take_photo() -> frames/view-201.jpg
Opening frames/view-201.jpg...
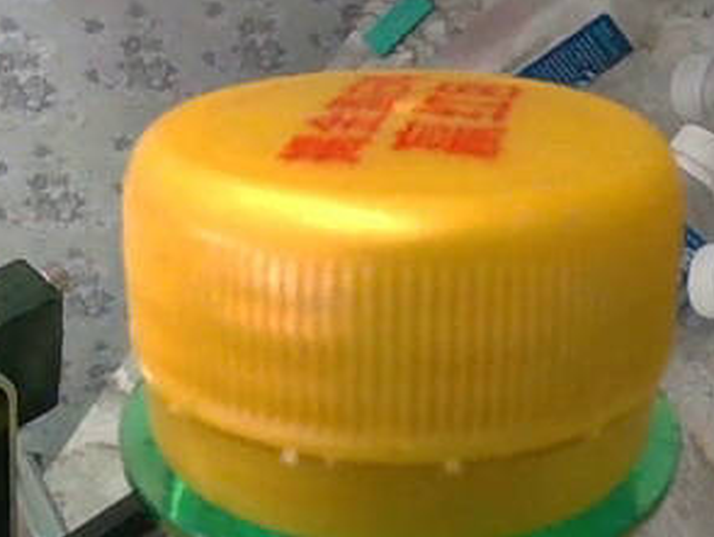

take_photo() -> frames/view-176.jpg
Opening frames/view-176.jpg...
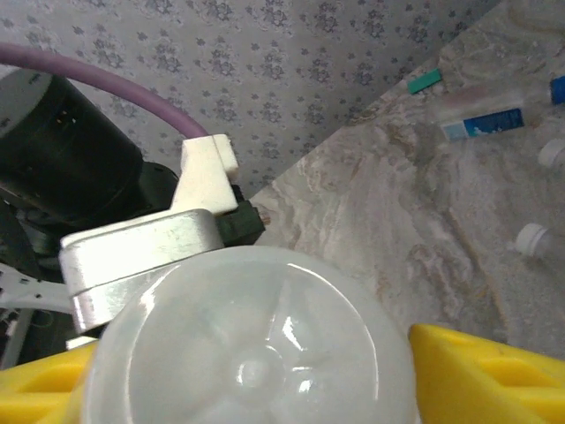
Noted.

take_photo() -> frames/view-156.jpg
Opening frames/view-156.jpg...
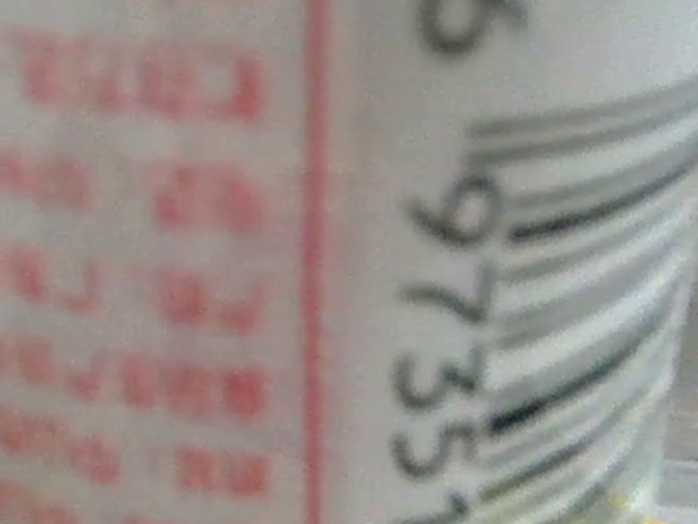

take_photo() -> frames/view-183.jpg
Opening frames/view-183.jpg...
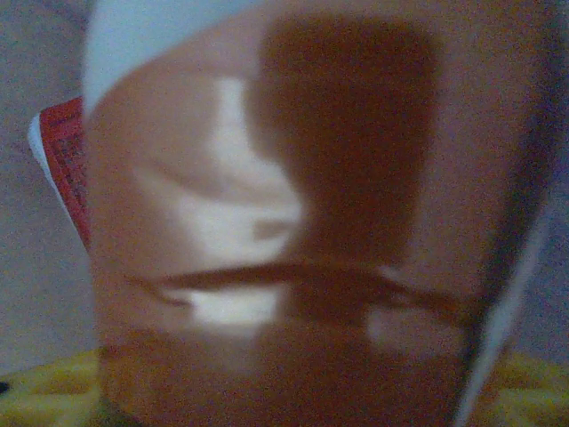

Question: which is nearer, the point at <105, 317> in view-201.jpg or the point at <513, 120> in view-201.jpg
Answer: The point at <513, 120> in view-201.jpg.

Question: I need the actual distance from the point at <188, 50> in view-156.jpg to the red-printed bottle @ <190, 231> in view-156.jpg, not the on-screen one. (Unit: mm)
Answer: 10 millimetres.

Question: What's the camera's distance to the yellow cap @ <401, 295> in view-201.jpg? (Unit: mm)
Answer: 56 millimetres.

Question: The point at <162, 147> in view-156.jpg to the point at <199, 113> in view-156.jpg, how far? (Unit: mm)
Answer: 3 millimetres.

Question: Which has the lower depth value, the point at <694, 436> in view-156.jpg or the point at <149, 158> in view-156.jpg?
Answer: The point at <149, 158> in view-156.jpg.

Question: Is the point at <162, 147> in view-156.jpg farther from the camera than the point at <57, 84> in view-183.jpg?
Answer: No.

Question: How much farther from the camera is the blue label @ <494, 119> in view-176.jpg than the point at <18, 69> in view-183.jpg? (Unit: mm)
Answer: 231 millimetres.

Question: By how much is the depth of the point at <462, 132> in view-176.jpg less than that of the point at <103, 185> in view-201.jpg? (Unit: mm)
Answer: 245 millimetres.

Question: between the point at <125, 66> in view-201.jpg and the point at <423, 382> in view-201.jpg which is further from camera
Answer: The point at <125, 66> in view-201.jpg.

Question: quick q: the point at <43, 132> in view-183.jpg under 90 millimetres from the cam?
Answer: No.

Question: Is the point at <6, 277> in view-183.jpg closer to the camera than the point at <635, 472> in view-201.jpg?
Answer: No.

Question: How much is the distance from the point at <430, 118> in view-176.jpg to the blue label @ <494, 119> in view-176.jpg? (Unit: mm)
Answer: 119 millimetres.

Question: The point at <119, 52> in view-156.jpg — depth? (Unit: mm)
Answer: 44 millimetres.

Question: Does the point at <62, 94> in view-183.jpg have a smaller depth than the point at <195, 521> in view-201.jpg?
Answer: No.

